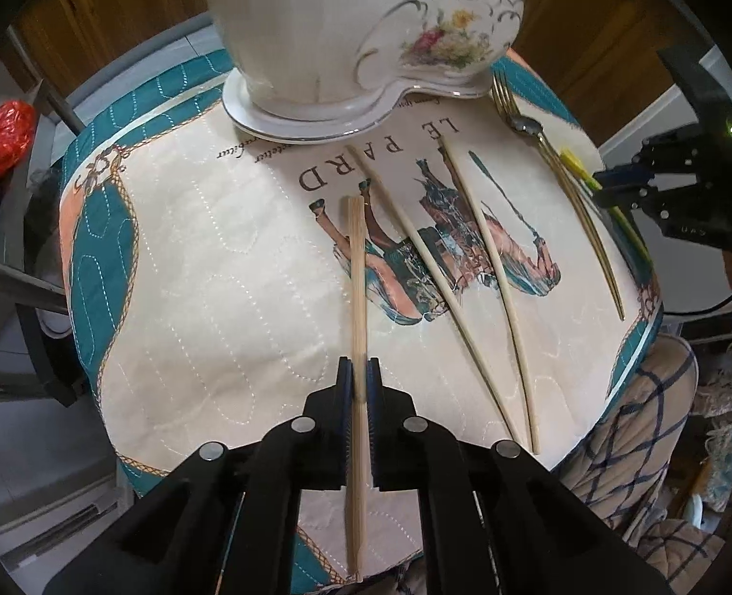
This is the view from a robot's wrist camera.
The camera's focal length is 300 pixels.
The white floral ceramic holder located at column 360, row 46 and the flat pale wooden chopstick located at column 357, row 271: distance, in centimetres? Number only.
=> 9.8
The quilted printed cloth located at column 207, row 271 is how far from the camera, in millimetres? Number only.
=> 123
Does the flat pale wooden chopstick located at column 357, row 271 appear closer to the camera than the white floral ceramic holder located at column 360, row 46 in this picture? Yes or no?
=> no
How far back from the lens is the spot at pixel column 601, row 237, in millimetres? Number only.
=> 171
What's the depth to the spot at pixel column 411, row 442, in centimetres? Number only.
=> 7.3
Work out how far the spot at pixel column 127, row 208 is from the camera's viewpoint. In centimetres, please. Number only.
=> 11.9
